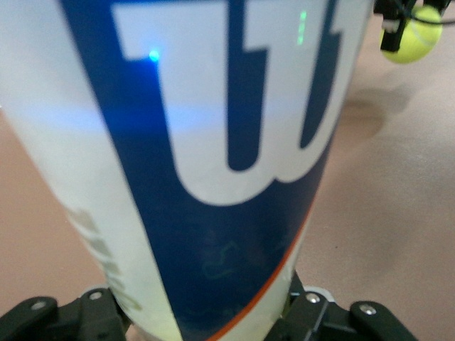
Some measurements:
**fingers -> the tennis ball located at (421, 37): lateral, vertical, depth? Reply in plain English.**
9.1 inches to the right, 8.1 inches up and 6.8 inches forward in the gripper frame.

